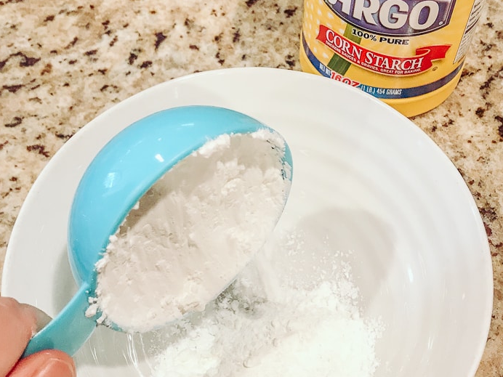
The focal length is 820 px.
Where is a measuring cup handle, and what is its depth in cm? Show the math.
Pixel: (65, 327)
Endpoints: (22, 357), (90, 293)
Size in pixels = √((90 - 22)² + (357 - 293)²) = 93 px
True size ≈ 3.5 cm
Depth = focal length · true size / size in pixels = 820 · 3.5 / 93 = 30.9 cm
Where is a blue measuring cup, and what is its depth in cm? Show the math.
Pixel: (122, 194)
Endpoints: (24, 354), (198, 105)
Size in pixels = √((198 - 24)² + (354 - 105)²) = 304 px
True size ≈ 11.4 cm
Depth = focal length · true size / size in pixels = 820 · 11.4 / 304 = 30.8 cm
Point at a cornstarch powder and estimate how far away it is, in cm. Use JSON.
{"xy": [267, 366], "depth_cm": 35.7}
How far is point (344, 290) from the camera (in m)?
0.38
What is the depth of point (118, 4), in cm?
47.3
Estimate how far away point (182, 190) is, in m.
0.34
